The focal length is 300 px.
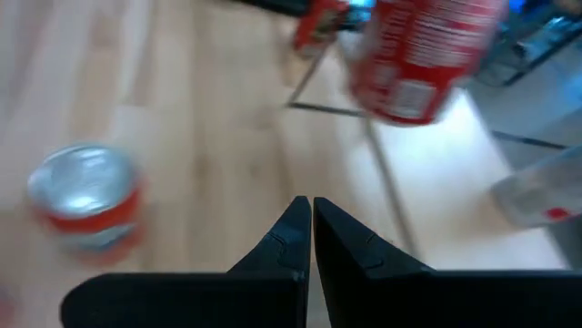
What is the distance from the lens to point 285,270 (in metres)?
0.06

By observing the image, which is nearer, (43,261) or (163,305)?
(163,305)

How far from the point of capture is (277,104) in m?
0.47

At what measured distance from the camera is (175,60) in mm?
429

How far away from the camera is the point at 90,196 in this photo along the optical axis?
18.5cm

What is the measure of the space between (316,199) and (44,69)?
396mm

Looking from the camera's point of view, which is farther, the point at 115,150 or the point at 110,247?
the point at 110,247

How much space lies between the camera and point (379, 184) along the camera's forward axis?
1.524ft

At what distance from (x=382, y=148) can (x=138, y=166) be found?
0.864ft

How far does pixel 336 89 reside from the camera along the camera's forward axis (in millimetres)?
545

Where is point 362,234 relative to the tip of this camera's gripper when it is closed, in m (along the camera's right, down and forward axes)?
(0.008, 0.000, -0.035)

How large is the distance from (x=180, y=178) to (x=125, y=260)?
0.10 meters

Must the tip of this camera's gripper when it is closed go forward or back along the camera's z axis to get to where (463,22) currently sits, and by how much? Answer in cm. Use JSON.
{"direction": "forward", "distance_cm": 2.3}

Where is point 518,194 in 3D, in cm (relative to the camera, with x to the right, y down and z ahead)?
(22.6, 3.3, 28.7)

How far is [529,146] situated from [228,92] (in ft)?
10.09

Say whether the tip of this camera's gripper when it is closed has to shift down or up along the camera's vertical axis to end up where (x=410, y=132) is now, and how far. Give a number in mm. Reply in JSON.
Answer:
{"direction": "up", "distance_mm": 49}

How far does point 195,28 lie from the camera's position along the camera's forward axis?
0.48m

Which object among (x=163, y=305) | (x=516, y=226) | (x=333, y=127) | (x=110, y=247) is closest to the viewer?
(x=163, y=305)

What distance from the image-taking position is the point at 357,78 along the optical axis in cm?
16.8

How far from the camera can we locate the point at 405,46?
14.2cm

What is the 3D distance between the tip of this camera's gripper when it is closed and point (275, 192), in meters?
0.28

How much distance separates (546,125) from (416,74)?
148.18 inches

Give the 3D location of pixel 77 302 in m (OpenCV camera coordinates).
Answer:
(-0.025, 0.016, 0.034)

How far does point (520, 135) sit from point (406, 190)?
120.07 inches

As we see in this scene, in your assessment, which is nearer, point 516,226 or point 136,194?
point 136,194

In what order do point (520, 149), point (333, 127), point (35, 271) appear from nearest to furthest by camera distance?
point (35, 271)
point (333, 127)
point (520, 149)

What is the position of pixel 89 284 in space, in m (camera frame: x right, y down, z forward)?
(-0.023, 0.014, 0.034)
